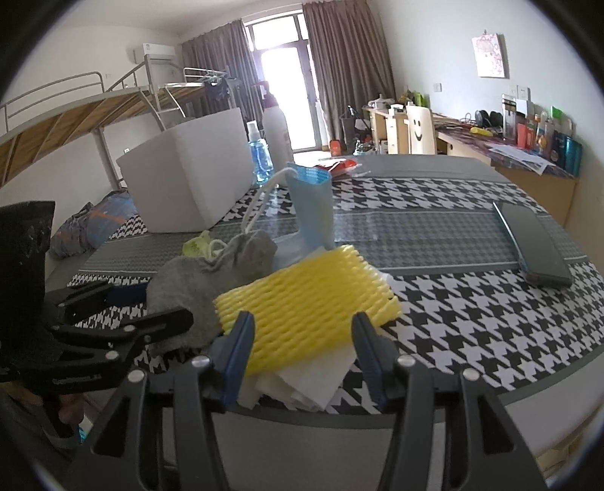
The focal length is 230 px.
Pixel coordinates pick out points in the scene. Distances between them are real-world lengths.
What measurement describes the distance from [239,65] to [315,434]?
4205mm

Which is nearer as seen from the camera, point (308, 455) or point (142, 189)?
point (308, 455)

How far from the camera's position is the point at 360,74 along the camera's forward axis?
2.65 m

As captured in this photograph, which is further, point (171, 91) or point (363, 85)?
point (363, 85)

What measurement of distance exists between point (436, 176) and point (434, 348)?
0.35 metres

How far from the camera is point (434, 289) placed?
172 mm

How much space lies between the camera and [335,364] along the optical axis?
12.4 cm

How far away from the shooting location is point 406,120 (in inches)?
43.79

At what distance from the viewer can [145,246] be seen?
0.34 m

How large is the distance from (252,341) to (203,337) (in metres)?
0.07

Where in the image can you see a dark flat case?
(536, 242)

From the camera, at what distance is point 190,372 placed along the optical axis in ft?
0.22

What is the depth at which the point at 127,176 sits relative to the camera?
30.0 cm

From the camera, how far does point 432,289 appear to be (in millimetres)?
173

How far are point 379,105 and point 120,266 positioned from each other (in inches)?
111.86

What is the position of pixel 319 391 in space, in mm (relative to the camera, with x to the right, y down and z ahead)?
(10, 75, 114)

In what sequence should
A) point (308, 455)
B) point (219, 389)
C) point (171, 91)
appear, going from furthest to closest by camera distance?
point (171, 91) > point (308, 455) > point (219, 389)

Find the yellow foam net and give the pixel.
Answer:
[302, 298]

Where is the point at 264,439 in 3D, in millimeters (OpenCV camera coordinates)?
(-23, 108, 106)
